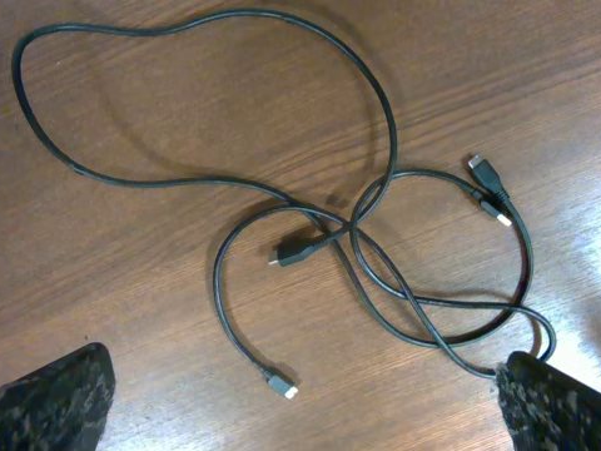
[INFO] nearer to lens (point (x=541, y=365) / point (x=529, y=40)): point (x=541, y=365)
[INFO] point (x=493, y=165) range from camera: 34 cm
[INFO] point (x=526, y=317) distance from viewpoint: 35 cm
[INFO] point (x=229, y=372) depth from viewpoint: 37 cm
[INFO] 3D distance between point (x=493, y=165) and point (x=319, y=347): 22 cm
